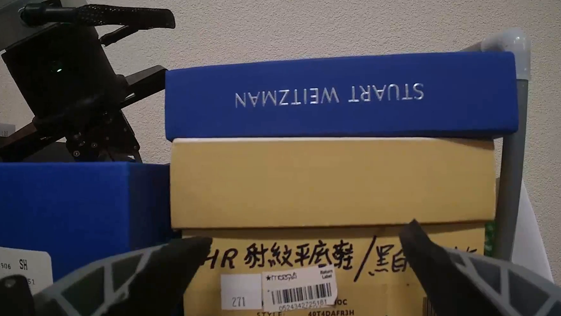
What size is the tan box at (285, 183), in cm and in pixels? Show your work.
True span ≈ 16.8 cm
Opposite edges: (170, 184), (495, 182)
Span in pixels = sqrt((495 - 170)^2 + (184 - 182)^2) = 325 px
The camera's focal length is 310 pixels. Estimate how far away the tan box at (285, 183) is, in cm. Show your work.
Distance = focal length * true span / span in pixels = 310 * 16.8 / 325 = 16.0 cm
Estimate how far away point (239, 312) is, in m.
0.147
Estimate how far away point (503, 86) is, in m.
0.156
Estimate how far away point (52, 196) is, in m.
0.124
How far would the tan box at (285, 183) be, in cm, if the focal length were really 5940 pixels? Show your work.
Distance = focal length * true span / span in pixels = 5940 * 16.8 / 325 = 307.1 cm
